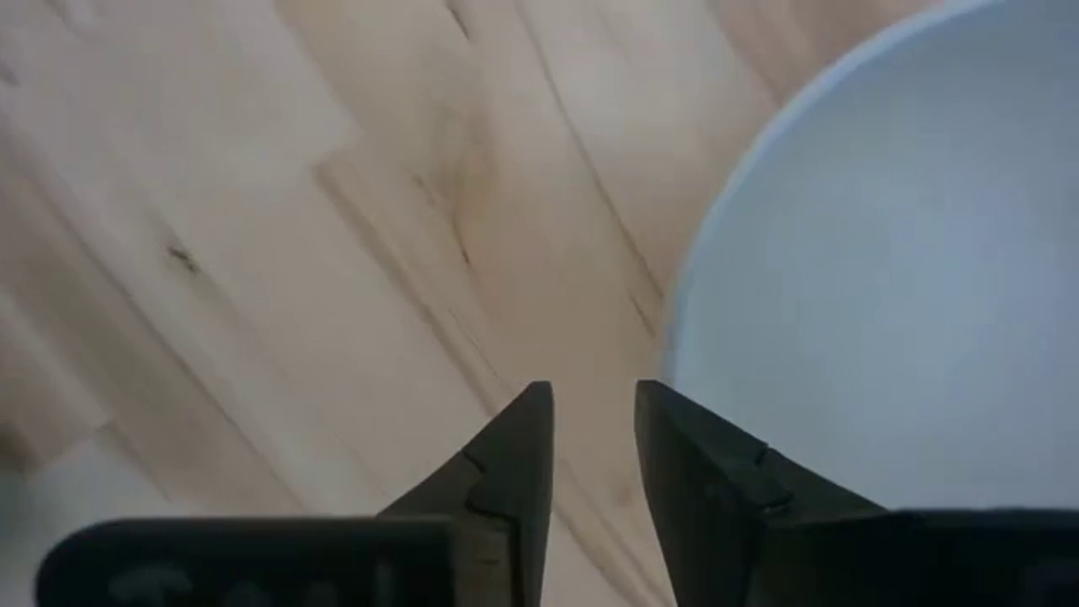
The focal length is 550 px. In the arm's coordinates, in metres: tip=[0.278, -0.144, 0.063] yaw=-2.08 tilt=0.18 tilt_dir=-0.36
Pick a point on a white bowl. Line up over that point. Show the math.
White bowl: pixel (874, 327)
Where the gripper would land: (580, 321)
Gap right in the picture ≈ 0.095 m
Gap up in the picture ≈ 0.000 m
Picture right, in the arm's axes = (cos(yaw), sin(yaw)) = (cos(-2.08), sin(-2.08)) = (-0.487, -0.873)
Picture up, in the arm's axes = (-sin(yaw), cos(yaw)) = (0.873, -0.487)
Move = gap right × picture right + gap up × picture up = 0.095 × (-0.487, -0.873) + 0.000 × (0.873, -0.487) = (-0.046, -0.083) m
New position = tip + move = (0.278, -0.144) + (-0.046, -0.083) = (0.232, -0.227) m
Length of the move = √((-0.046)² + (-0.083)²) = 0.095 m
Already lined up (within 0.02 m)? 0.095 ≥ 0.02, so no
